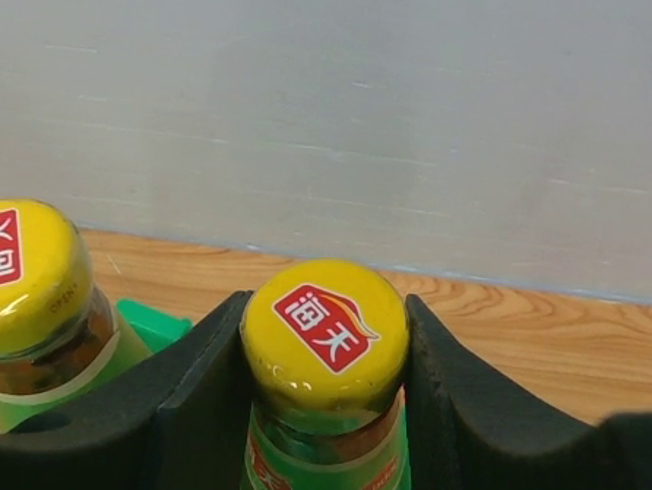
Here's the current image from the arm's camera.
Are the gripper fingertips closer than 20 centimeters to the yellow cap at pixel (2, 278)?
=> yes
